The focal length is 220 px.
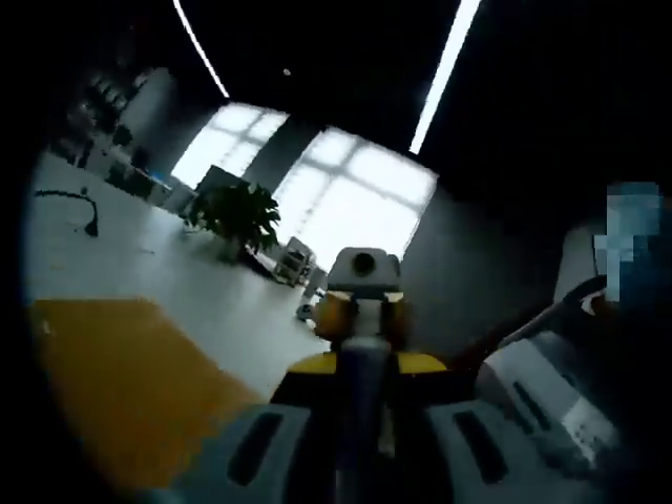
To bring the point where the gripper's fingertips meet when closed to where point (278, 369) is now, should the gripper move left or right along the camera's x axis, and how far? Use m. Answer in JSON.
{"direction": "left", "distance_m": 0.132}

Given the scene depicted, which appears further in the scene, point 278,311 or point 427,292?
point 427,292

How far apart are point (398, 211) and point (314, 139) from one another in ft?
5.590

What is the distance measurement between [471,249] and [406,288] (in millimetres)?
1018

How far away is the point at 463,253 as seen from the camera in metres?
2.604

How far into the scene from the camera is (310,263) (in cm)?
137.1

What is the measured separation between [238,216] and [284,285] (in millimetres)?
445

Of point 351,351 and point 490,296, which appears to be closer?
point 351,351

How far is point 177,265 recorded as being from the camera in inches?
17.11

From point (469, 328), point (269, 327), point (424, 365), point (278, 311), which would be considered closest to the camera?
point (424, 365)

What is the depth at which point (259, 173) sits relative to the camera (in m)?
2.860

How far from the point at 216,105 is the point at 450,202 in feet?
16.047

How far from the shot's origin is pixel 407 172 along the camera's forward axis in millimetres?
2895

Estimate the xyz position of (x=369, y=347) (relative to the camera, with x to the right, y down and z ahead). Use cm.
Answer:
(0.5, 4.3, 10.1)

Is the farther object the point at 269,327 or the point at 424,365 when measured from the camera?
the point at 269,327

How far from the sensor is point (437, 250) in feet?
8.649

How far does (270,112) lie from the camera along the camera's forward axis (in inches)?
120.99

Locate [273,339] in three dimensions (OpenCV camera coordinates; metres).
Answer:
(-0.183, 0.176, 0.432)

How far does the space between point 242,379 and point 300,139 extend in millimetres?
3437

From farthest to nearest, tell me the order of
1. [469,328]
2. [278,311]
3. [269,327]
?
1. [469,328]
2. [278,311]
3. [269,327]

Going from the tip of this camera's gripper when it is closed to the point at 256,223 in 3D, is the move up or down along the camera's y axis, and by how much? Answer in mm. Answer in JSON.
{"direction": "up", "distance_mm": 222}

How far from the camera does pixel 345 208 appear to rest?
111.06 inches

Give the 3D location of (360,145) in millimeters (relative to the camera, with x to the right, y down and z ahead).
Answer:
(42, -1677, 2978)

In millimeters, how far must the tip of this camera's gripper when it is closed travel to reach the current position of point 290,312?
654

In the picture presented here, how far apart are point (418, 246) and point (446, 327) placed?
106.3 cm

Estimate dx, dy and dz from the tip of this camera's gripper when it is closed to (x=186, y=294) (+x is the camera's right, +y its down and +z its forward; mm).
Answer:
(-346, 23, 221)

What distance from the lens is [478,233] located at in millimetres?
2635
